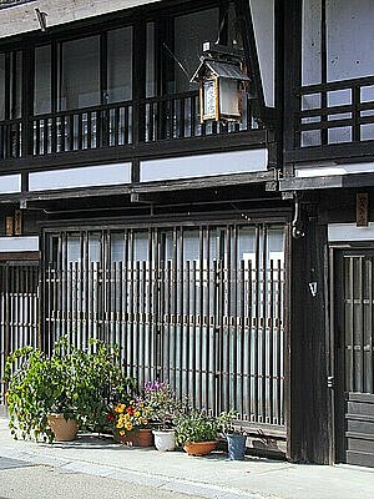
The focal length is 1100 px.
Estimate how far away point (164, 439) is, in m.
13.54
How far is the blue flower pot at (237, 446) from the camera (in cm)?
1297.7
